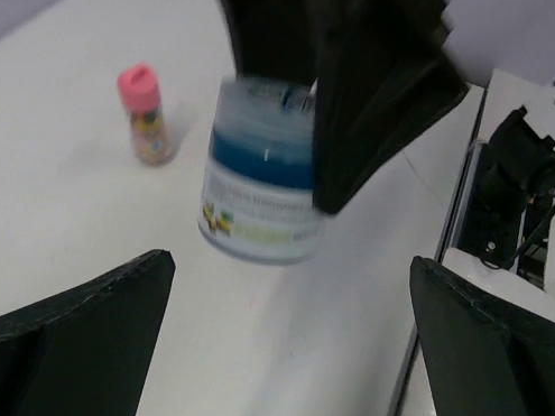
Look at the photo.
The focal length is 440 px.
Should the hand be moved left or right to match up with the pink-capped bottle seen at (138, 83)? left
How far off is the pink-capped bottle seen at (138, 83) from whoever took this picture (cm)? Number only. 45.6
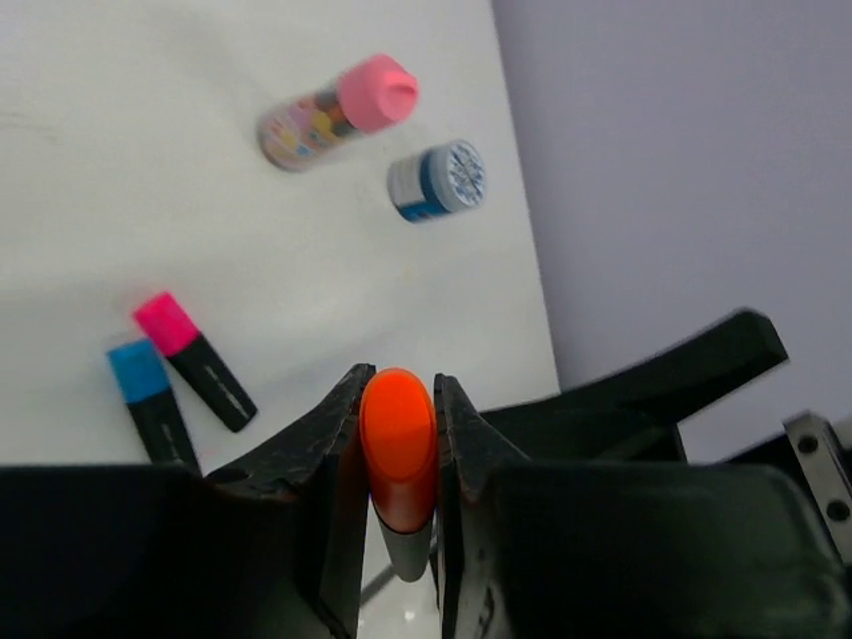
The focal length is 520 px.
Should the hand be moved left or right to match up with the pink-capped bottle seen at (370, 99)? left
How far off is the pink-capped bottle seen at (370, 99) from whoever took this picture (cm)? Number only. 31.6
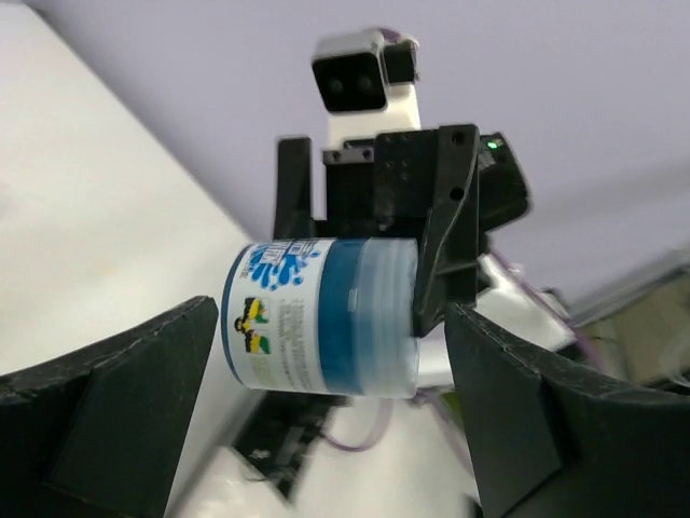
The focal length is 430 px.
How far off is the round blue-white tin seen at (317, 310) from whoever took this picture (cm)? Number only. 16.3
